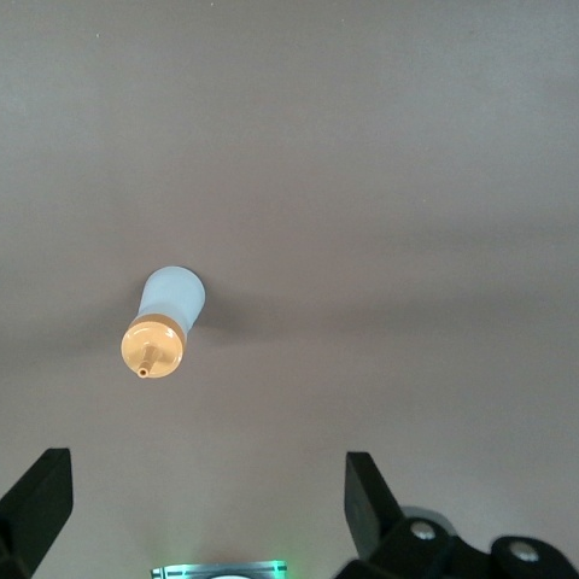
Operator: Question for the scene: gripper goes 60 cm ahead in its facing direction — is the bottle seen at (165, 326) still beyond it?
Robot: no
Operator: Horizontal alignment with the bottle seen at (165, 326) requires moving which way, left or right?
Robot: left
